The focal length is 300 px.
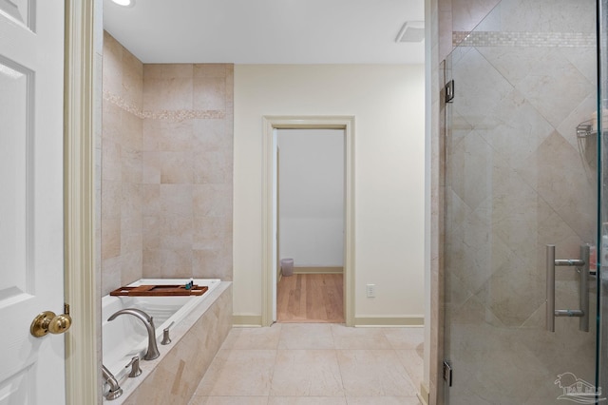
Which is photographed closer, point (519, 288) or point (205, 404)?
point (519, 288)

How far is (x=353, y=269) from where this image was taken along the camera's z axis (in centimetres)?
295

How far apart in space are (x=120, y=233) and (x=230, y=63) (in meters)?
1.89

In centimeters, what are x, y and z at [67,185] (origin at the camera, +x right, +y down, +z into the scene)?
(-73, -5, 92)

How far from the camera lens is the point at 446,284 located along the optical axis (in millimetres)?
1618

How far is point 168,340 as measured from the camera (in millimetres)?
1695

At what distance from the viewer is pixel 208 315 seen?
2.27m

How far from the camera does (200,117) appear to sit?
2.98 m

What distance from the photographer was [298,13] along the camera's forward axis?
2.20 m

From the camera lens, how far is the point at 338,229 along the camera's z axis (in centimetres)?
532

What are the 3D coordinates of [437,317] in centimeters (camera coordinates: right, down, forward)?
(73, 63, 165)

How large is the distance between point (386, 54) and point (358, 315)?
8.16 ft

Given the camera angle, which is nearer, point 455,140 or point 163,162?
point 455,140

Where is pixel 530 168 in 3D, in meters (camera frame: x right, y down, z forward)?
(0.87, -0.13, 1.15)

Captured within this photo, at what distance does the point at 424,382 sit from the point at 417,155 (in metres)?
1.96

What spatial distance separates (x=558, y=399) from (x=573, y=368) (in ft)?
0.45

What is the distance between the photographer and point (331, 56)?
111 inches

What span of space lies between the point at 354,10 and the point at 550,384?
236cm

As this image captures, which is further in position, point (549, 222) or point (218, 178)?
point (218, 178)

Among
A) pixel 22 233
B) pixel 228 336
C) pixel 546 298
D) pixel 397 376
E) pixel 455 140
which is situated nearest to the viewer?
pixel 22 233

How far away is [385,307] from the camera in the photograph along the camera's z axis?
2.97 meters

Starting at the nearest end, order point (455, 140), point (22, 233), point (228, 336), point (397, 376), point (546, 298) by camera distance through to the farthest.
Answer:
point (22, 233)
point (546, 298)
point (455, 140)
point (397, 376)
point (228, 336)

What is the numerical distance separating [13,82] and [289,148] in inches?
179
